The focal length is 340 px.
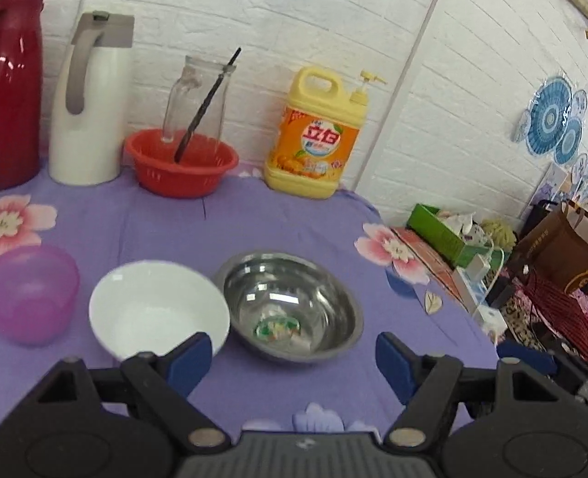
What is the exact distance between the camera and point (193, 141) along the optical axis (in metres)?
0.48

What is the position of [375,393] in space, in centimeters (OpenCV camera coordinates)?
(7.8, 14.9, 30.0)

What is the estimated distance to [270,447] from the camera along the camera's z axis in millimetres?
55

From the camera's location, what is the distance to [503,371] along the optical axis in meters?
0.08

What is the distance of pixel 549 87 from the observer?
2.653 ft

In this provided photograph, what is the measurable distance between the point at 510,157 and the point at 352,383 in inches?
39.07

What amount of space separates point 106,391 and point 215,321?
0.18 metres

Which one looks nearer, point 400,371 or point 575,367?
point 400,371

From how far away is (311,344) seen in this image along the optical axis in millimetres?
327

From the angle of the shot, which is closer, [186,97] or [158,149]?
[186,97]

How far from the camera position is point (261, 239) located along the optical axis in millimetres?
464

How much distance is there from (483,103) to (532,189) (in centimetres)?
53.8

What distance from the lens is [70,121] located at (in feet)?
1.23

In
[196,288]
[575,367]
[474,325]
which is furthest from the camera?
[474,325]

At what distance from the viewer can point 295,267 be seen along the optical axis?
360 millimetres

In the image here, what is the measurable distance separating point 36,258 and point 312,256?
1.124 feet

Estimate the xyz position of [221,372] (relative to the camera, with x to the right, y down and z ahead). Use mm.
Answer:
(-63, 113, 272)

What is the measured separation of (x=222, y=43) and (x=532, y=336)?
89.8 cm

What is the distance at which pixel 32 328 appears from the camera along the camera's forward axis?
0.20 m

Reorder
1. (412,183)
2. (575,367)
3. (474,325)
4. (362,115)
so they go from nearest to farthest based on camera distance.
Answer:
(575,367) < (474,325) < (362,115) < (412,183)

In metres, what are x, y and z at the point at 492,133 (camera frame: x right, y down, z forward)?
(0.576, -0.317, 0.849)

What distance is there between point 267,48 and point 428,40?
0.36 meters
